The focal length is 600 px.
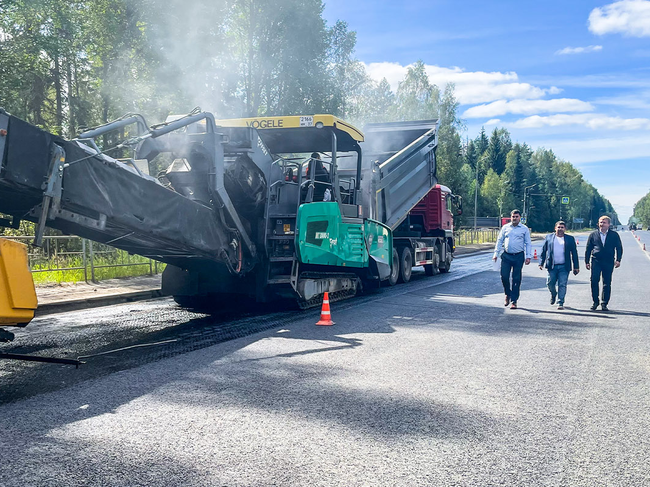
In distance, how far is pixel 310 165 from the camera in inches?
401

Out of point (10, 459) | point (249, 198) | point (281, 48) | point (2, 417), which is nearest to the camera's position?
point (10, 459)

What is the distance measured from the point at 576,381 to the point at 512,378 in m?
0.56

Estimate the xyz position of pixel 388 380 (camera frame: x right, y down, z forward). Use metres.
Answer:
(0.58, 1.24, 5.48)

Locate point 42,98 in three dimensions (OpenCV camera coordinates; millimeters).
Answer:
(-13091, -6733, 28185)

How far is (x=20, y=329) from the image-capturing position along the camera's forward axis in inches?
319

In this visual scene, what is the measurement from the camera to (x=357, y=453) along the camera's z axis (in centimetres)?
367

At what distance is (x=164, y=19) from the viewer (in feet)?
64.4

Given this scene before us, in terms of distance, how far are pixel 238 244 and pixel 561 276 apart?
231 inches

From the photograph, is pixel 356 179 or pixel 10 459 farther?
pixel 356 179

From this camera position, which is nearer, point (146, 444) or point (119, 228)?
point (146, 444)

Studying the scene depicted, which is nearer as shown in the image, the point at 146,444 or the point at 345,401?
the point at 146,444

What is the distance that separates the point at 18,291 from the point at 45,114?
92.8ft

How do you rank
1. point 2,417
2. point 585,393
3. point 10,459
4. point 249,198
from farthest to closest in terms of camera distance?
point 249,198, point 585,393, point 2,417, point 10,459

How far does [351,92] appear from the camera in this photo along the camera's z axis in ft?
142

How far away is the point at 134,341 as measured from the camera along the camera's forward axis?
7264mm

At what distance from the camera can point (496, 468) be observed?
11.3ft

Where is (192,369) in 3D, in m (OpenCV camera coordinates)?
(-1.26, 1.21, 5.80)

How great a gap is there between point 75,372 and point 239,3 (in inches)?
909

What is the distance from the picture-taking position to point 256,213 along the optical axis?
9.51 metres

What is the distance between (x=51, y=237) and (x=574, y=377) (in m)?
10.5

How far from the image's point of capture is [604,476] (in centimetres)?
332

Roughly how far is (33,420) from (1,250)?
1428 mm
